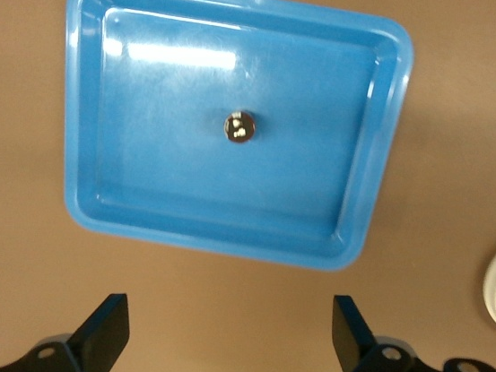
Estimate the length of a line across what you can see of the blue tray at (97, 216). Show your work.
True span ≈ 33.5 cm
Edges: (66, 96), (389, 149)
Span in pixels = √((389 - 66)² + (149 - 96)²) = 327 px
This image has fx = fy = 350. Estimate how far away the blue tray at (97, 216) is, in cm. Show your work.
Distance = focal length × true span / span in pixels = 350 × 33.5 / 327 = 35.9 cm
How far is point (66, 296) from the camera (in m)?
0.448
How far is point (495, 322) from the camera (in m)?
0.436
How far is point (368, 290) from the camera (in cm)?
43.0
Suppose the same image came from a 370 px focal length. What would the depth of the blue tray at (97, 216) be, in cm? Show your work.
Distance = focal length × true span / span in pixels = 370 × 33.5 / 327 = 37.9 cm
